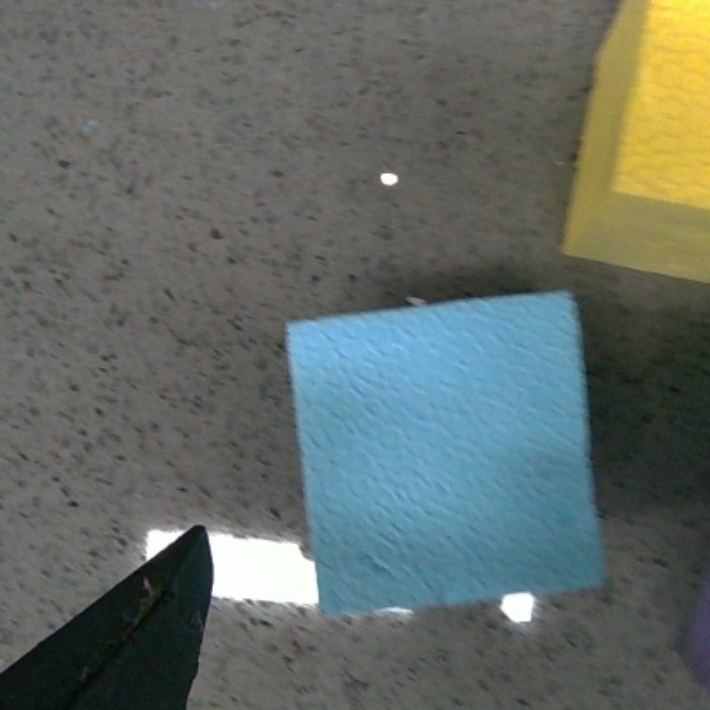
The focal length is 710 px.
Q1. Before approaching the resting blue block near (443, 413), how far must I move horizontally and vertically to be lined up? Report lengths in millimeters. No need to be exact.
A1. Left 6 millimeters and up 1 millimeter

